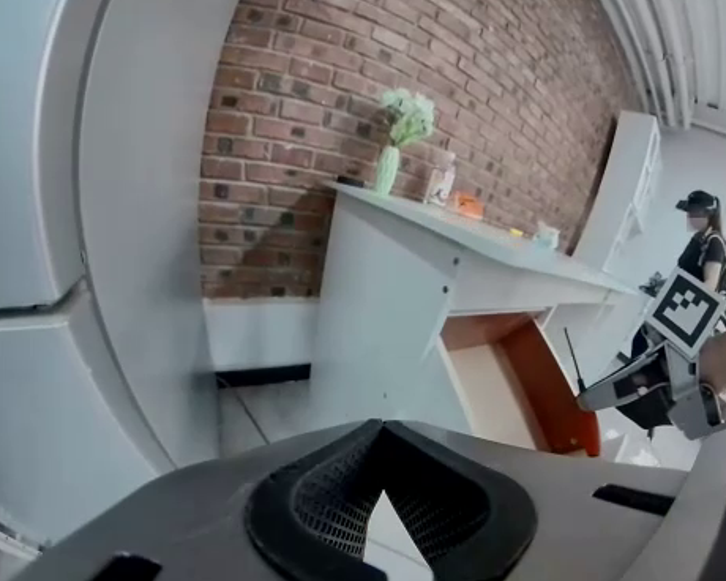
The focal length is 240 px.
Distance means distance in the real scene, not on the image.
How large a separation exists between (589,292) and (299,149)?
0.855 meters

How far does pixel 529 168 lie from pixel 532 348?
0.985m

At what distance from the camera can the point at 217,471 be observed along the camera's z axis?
57 millimetres

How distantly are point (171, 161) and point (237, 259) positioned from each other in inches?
16.49

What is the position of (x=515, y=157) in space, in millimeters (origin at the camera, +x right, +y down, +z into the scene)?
(658, -598, 867)

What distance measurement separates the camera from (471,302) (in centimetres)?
26.3

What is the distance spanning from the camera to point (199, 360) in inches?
20.59

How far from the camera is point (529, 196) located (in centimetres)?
101.3

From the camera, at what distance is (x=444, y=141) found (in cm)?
73.1

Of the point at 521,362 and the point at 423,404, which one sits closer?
the point at 423,404

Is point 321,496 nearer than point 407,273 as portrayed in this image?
Yes

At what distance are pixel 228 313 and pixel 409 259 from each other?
634 millimetres

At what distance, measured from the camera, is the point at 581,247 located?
1.300 meters

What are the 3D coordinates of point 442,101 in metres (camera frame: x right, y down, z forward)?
(0.253, -0.629, 0.657)

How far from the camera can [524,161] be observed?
89.9cm

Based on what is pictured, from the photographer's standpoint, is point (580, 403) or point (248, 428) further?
point (248, 428)

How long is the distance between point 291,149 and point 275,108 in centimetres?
11.5

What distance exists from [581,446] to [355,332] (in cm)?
49.2

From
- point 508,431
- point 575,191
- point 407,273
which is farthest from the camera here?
point 575,191

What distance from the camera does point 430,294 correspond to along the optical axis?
0.883 feet

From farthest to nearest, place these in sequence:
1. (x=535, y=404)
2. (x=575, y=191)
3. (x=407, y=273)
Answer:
(x=575, y=191) → (x=535, y=404) → (x=407, y=273)

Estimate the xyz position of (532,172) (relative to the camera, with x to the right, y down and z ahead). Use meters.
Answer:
(0.814, -0.587, 0.949)

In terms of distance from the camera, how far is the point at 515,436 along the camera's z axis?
33.4cm
